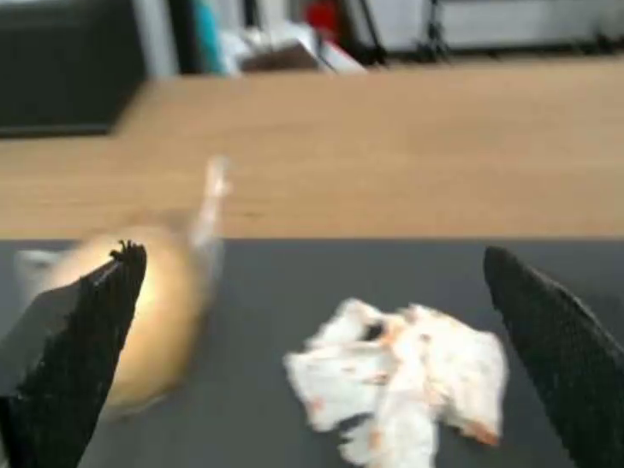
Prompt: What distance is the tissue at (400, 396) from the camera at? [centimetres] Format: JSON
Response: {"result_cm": 19.4}

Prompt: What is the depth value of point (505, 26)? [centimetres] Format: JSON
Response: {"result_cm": 270.4}

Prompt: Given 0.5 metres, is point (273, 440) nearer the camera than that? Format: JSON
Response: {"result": true}

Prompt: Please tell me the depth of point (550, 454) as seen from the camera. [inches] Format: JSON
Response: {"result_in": 7.5}

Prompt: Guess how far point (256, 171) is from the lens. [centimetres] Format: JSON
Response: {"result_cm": 35.2}

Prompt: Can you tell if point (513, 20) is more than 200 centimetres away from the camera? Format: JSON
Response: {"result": true}

